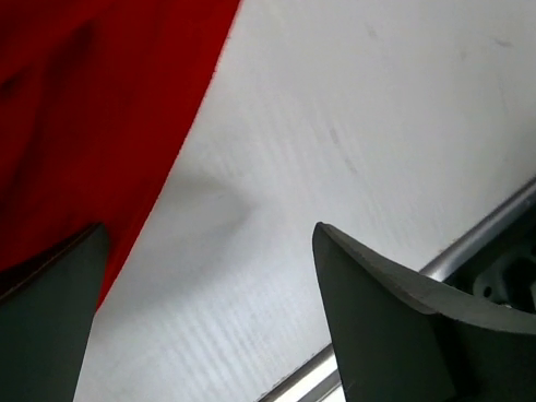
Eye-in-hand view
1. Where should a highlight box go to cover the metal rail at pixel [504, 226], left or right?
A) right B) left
A)
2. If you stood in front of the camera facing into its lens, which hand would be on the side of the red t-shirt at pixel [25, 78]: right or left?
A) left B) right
B)
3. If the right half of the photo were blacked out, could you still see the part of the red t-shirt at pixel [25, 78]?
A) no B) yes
B)
